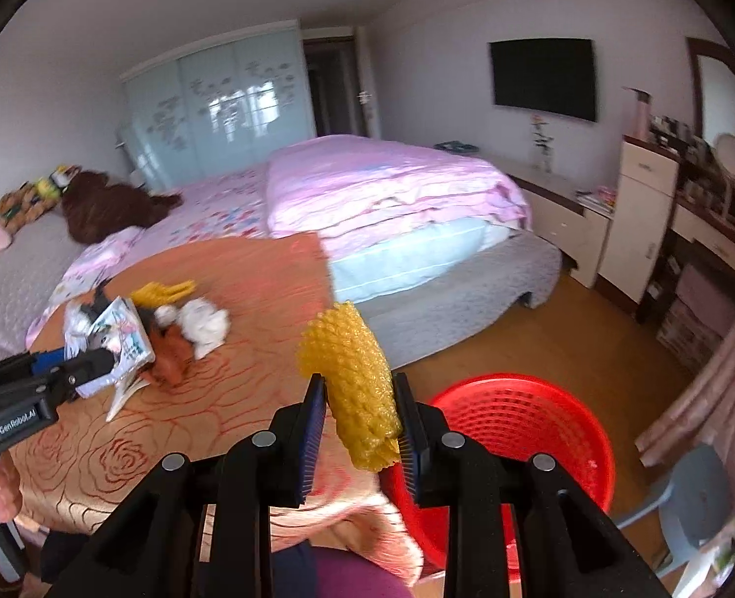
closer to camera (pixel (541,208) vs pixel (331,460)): pixel (331,460)
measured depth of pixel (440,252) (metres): 0.9
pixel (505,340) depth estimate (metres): 1.0
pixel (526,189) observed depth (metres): 1.5
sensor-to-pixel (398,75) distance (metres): 2.9
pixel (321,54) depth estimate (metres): 3.0
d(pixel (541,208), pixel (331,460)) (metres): 1.7
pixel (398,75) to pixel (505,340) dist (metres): 3.4
